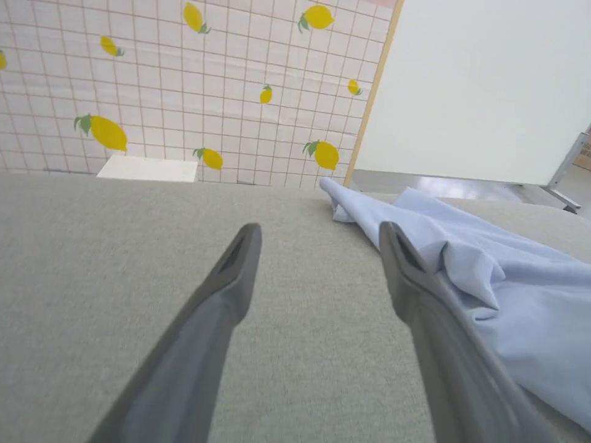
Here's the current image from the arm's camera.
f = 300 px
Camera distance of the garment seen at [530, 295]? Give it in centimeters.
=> 25.7
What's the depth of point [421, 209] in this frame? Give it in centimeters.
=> 39.0
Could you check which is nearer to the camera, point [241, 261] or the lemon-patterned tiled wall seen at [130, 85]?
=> point [241, 261]
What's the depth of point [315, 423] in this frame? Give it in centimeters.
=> 17.7
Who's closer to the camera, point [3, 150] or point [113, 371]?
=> point [113, 371]
